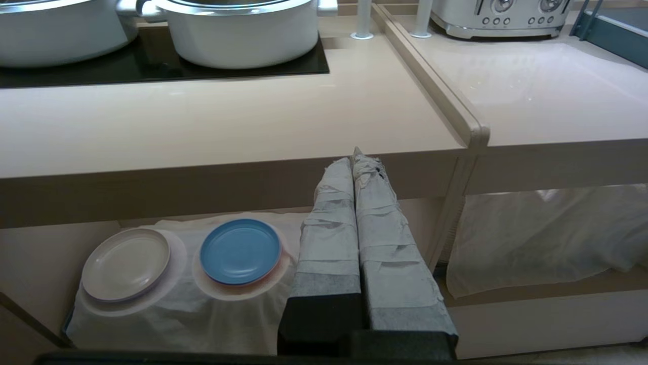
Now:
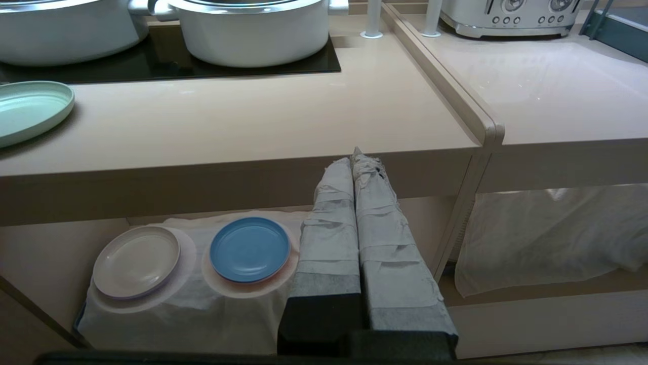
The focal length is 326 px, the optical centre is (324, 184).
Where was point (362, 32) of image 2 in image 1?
[353, 33]
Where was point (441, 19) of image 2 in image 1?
[432, 20]
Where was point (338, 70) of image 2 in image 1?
[327, 71]
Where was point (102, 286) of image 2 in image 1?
[91, 289]
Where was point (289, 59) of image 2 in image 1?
[278, 60]
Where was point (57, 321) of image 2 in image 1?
[45, 325]
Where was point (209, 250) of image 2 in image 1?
[200, 252]
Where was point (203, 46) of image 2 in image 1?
[191, 48]
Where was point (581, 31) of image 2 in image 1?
[571, 32]
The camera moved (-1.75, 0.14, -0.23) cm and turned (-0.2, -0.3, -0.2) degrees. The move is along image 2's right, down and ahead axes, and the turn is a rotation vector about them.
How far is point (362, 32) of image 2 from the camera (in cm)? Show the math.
In image 1: (353, 33)
Lens distortion: small
With the camera's turn undone = (353, 33) rotated by (0.2, 0.3, 0.2) degrees = (355, 32)
Shift in x = 355 - 362 = -7 px, too small to triangulate
Depth: about 79.8 cm
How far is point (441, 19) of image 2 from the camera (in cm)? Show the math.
In image 1: (432, 20)
Lens distortion: small
With the camera's turn undone = (432, 20) rotated by (0.2, 0.3, 0.2) degrees = (435, 19)
Shift in x = 435 - 441 = -6 px, too small to triangulate
Depth: about 84.0 cm
